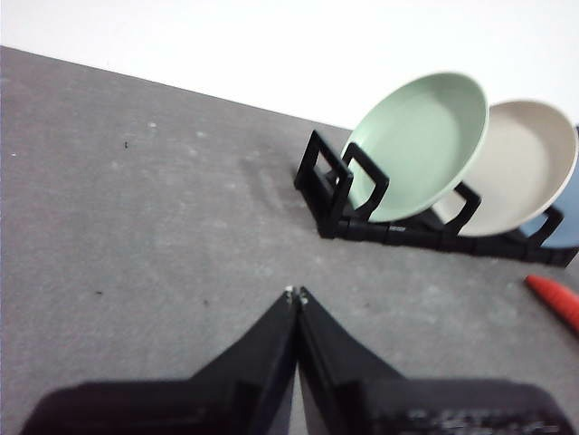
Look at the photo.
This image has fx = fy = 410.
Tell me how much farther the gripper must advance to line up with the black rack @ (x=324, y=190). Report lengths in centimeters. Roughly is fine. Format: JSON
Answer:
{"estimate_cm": 34}
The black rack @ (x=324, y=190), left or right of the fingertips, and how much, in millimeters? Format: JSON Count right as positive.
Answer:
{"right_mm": 32}
